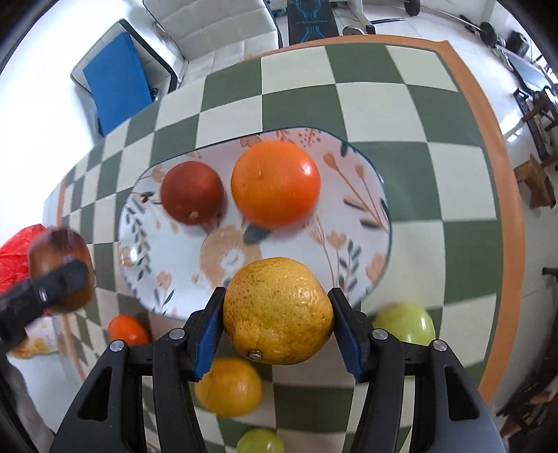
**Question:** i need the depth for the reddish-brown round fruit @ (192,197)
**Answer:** Its depth is about 0.15 m.

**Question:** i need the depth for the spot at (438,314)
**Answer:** Its depth is about 0.14 m.

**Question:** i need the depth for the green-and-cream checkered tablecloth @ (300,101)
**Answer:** Its depth is about 0.18 m.

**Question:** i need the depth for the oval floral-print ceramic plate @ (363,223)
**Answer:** Its depth is about 0.15 m.

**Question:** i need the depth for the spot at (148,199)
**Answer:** Its depth is about 0.21 m.

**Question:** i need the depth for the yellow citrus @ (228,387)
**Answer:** Its depth is about 0.14 m.

